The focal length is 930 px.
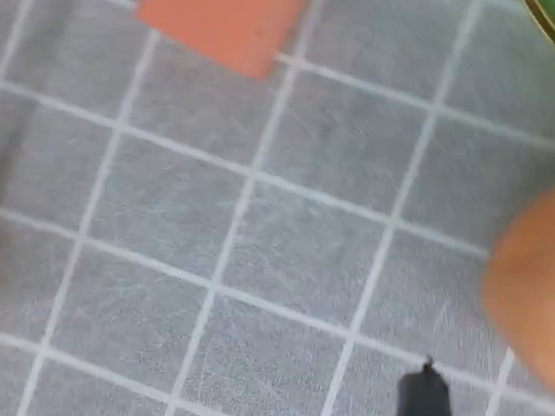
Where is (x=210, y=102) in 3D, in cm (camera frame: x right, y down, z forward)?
(-2.2, -3.5, 31.5)

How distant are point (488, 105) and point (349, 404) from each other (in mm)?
106

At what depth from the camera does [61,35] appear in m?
0.327

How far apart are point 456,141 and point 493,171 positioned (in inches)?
0.60

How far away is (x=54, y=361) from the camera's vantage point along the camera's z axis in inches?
12.65

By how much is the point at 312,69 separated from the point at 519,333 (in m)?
0.114

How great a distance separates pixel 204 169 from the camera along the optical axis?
0.314 meters

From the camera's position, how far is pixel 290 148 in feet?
1.010

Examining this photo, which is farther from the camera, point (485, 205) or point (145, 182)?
point (145, 182)

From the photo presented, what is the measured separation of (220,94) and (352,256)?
0.070m

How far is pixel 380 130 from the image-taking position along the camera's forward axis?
30.2cm

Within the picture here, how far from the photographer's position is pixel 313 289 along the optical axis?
304 millimetres

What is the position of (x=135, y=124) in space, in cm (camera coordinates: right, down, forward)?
(-4.8, -2.8, 32.0)

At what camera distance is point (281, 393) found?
303mm

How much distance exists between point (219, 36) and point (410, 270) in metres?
0.094

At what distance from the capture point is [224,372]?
0.308 meters

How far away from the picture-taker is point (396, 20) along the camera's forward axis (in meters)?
0.303

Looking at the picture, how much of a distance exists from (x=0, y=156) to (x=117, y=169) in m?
0.043

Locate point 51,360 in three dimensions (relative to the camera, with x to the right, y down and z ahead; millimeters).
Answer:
(-77, 52, 322)

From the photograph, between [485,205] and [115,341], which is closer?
[485,205]
